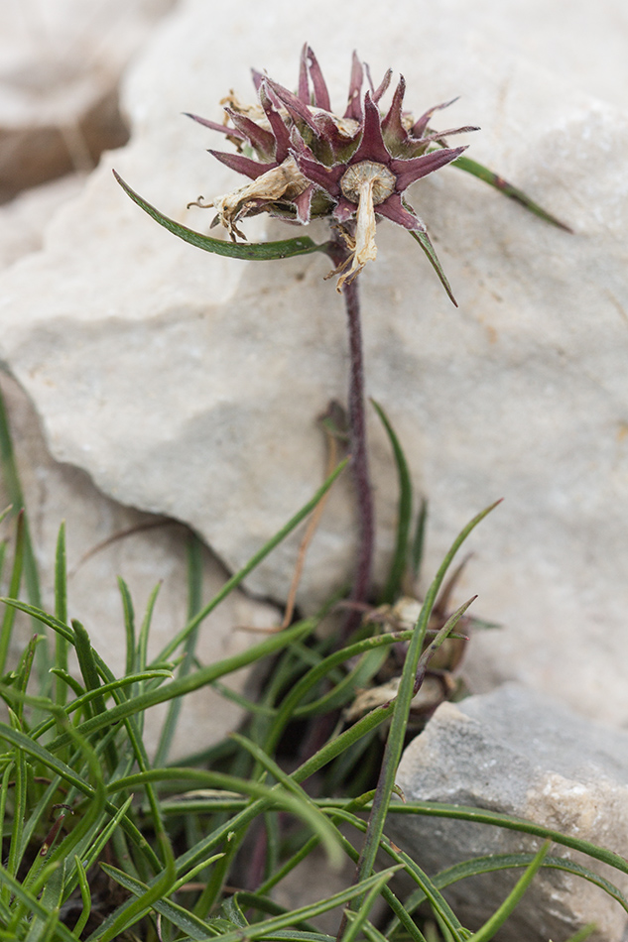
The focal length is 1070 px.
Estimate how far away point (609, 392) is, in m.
0.148
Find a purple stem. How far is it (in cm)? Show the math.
Pixel: (357, 459)
Edges: (354, 278), (354, 629)
Apparent span = 629 − 278 = 351 px
True span ≈ 4.7 cm
Depth = focal length × true span / apparent span = 1070 × 4.7 / 351 = 14.3 cm
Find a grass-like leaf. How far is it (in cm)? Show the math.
Pixel: (408, 698)
Edges: (360, 877), (491, 505)
Apparent span = √((491 − 360)² + (877 − 505)²) = 394 px
True span ≈ 4.0 cm
Depth = focal length × true span / apparent span = 1070 × 4.0 / 394 = 10.9 cm
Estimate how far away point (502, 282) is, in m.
0.143
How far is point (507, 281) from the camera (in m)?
0.143
